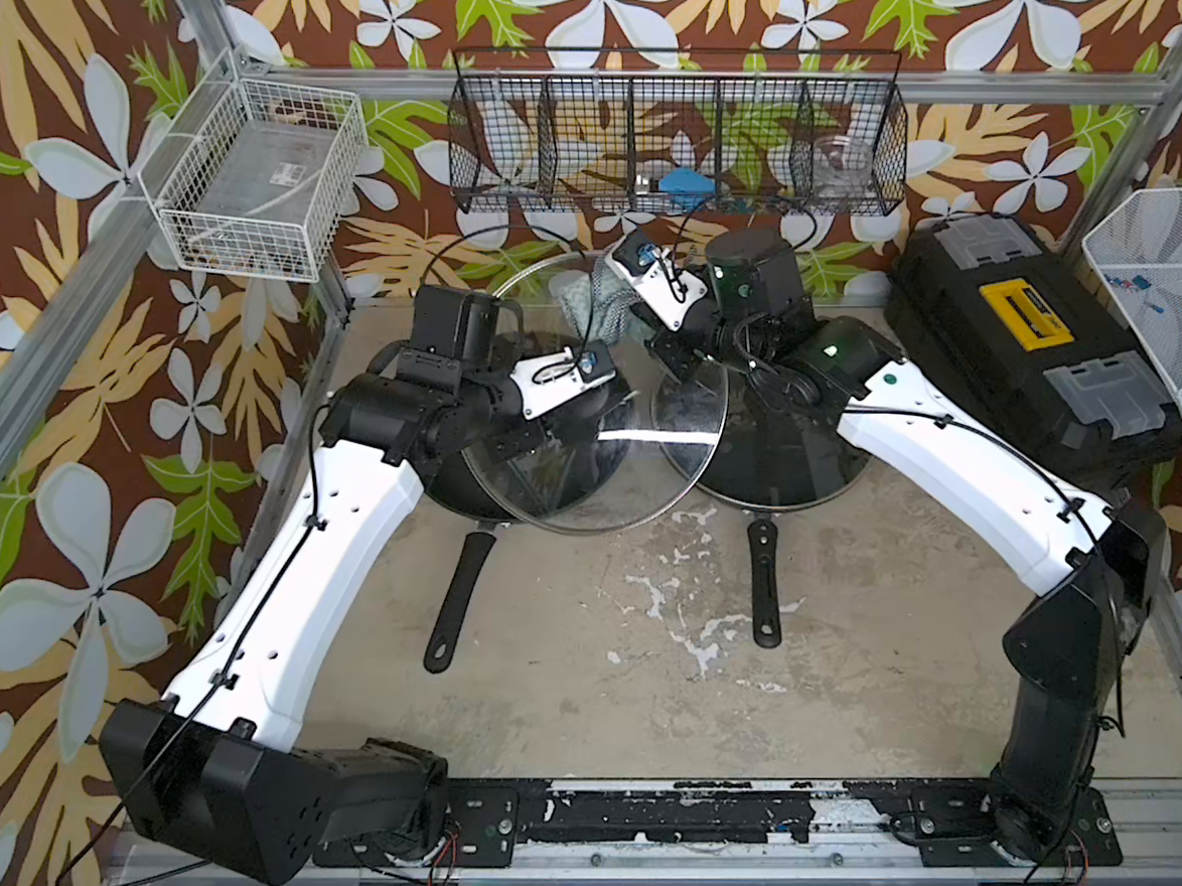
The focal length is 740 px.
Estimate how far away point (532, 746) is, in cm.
80.8
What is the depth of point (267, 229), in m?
0.78
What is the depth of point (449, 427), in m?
0.52
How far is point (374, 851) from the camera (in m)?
0.74
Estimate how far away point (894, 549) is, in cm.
95.1
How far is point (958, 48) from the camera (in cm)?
92.8
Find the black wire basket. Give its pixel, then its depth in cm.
(774, 132), 98.9 cm
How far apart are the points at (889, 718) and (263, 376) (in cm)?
92.8
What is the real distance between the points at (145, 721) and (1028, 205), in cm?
120.1
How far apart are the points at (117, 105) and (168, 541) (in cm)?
47.1
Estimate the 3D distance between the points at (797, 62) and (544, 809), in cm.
92.4
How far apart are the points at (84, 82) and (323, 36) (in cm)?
28.6
